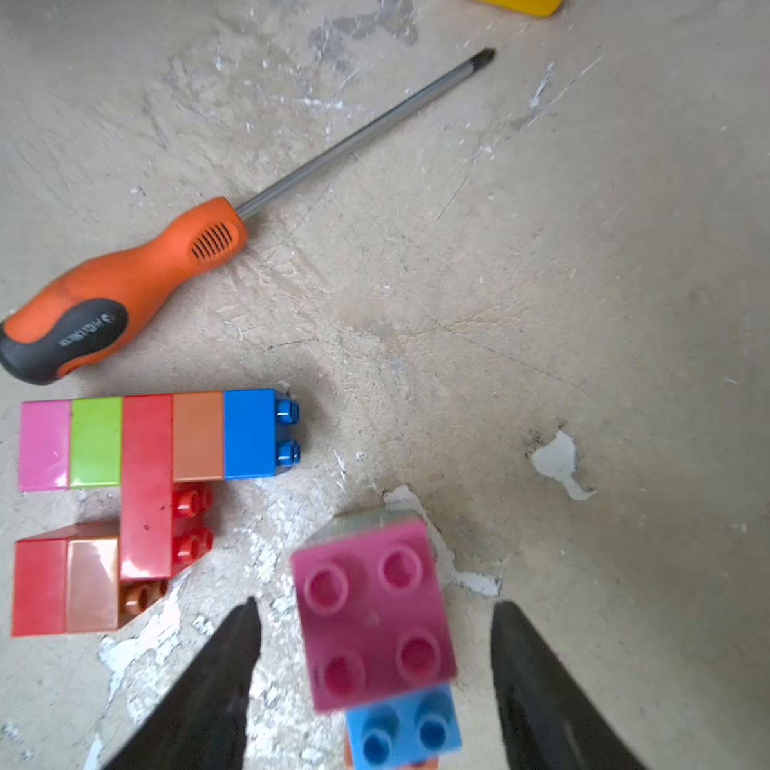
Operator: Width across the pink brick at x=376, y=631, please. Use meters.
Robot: 0.030 m
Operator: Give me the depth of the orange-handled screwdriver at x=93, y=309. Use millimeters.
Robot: 170 mm
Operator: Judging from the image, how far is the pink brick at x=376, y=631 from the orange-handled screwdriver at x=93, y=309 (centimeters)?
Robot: 15.5 cm
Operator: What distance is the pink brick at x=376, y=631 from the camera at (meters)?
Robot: 0.090 m
